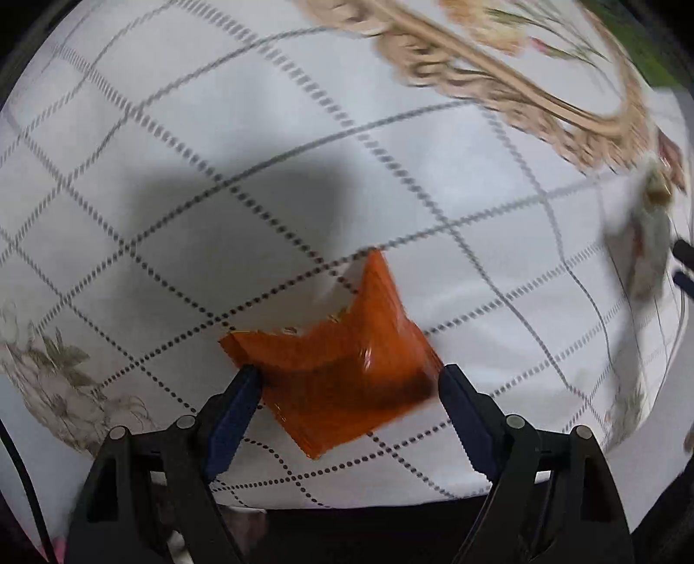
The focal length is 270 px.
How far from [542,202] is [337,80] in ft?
0.393

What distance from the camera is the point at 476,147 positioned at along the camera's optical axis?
9.9 cm

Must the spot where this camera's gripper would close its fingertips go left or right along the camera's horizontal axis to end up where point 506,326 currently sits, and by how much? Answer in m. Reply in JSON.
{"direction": "right", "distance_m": 0.088}

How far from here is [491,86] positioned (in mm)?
85

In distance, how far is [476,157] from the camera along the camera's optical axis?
101mm

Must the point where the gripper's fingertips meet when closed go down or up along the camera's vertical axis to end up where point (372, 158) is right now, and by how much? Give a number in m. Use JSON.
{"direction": "up", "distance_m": 0.091}

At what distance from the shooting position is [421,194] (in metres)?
0.106

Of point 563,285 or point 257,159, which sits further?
point 563,285

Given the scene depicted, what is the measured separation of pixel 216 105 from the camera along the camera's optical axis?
3.27 inches

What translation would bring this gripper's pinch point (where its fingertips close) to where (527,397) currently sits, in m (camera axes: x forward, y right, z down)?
(0.005, 0.117, 0.033)

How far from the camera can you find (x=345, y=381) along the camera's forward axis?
104 mm

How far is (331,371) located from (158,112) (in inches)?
5.69

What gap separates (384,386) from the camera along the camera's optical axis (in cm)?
10.3

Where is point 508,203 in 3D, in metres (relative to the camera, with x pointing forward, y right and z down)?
(0.109, 0.079, -0.045)

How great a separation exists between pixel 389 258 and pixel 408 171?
3.9cm

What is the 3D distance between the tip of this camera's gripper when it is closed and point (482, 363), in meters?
0.074

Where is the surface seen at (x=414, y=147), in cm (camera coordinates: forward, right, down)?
(9.9, 2.8, -6.2)

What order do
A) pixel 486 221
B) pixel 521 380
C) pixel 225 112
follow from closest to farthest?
pixel 225 112 → pixel 486 221 → pixel 521 380

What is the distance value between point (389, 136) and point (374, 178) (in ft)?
0.067

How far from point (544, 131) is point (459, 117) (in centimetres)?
5.5

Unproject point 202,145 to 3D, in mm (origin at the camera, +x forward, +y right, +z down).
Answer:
(89, -63, -64)

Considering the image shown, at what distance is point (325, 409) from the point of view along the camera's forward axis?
0.104 metres

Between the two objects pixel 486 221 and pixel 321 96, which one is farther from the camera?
pixel 486 221

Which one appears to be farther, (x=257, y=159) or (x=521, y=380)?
(x=521, y=380)

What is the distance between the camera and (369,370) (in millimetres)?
103

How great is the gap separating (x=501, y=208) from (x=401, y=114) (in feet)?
0.213

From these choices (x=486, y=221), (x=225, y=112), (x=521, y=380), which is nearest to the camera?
(x=225, y=112)
